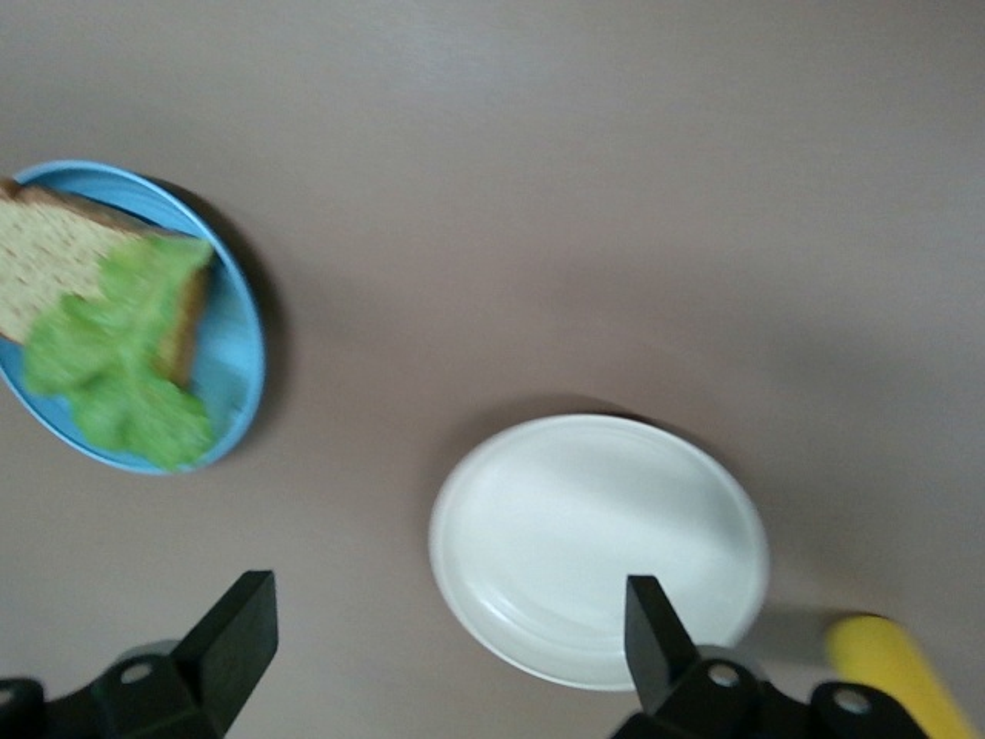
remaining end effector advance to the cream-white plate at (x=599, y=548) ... 206 millimeters.
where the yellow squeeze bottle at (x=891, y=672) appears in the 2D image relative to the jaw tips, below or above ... Below.
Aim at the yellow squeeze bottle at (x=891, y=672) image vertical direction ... Down.
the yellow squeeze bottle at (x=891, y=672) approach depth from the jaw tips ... 159 millimeters.
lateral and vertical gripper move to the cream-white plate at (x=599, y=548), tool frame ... Right 78 millimeters; down 77 millimeters.
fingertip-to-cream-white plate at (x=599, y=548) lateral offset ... Right 78 millimeters.
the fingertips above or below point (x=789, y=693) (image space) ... Above.
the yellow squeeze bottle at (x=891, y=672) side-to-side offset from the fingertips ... Right 239 millimeters.
